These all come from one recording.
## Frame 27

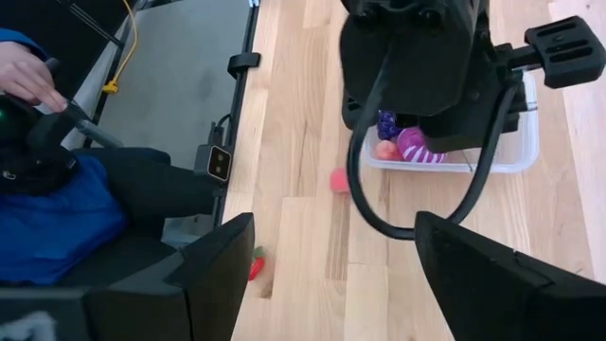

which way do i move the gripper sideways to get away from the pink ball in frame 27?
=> left
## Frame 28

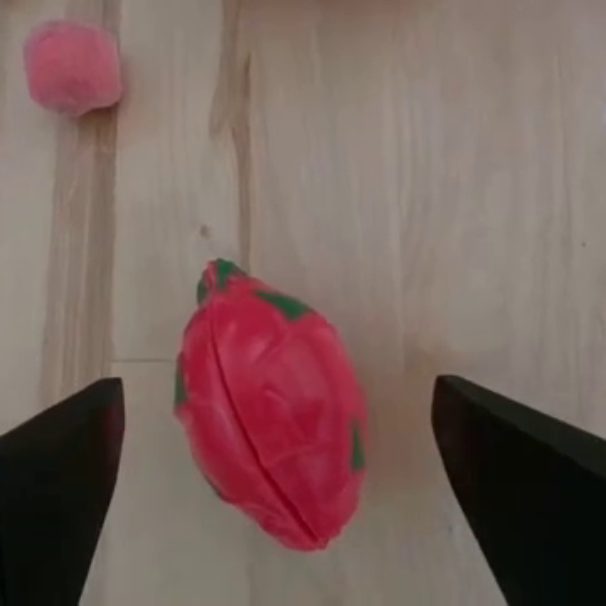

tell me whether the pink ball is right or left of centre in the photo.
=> left
